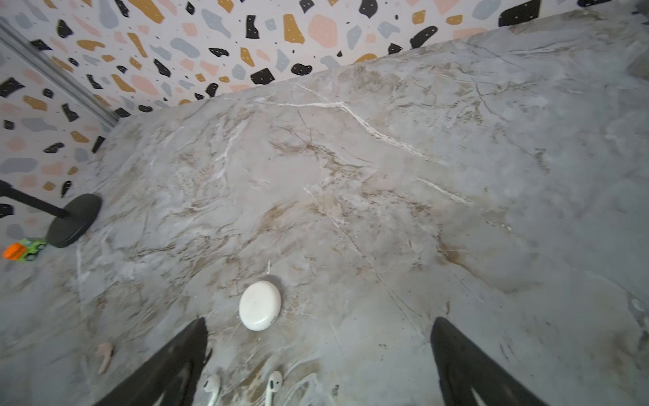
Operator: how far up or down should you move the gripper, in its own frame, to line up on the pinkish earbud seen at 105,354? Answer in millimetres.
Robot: down: 226
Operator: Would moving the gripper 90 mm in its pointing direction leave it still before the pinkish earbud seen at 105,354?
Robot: Yes
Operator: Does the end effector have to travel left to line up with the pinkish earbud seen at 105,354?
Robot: Yes
